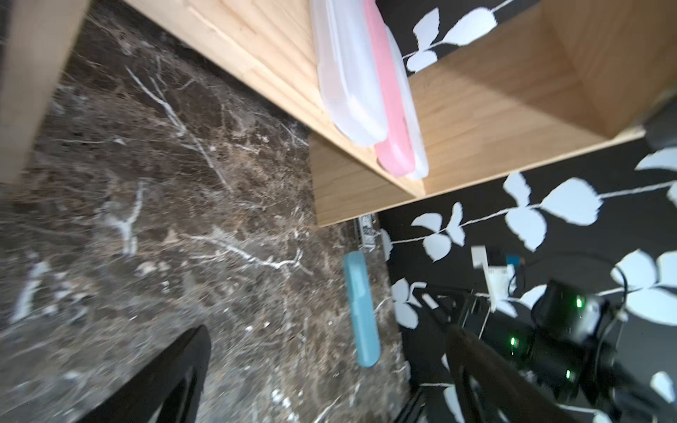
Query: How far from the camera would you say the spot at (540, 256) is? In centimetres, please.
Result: 59.8 centimetres.
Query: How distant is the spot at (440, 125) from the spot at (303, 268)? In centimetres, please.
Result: 31.0 centimetres.
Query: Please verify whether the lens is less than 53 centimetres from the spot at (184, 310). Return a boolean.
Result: True
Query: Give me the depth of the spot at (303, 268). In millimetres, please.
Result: 409 millimetres.
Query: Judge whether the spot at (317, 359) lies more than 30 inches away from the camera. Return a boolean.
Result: False
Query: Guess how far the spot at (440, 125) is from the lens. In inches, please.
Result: 14.5 inches.
